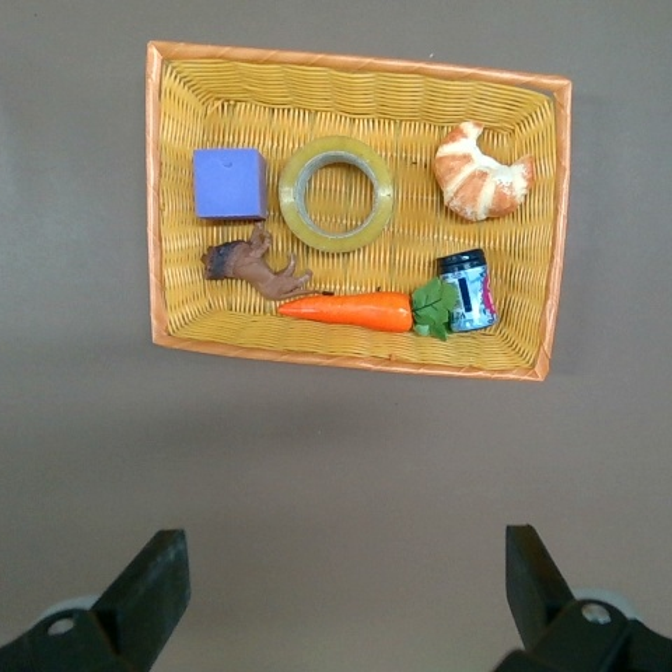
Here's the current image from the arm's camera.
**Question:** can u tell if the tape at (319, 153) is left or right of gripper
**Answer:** Left.

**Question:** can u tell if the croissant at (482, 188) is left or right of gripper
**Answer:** Right.

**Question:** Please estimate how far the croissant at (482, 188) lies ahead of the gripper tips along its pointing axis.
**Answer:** 37.9 cm.

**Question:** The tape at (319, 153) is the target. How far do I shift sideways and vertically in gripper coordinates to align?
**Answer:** Left: 4.7 cm / up: 19.5 cm.

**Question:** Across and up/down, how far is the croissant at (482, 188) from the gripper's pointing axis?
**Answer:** Right: 10.9 cm / up: 16.2 cm.

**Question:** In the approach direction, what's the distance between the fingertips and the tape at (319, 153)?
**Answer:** 38.4 cm.

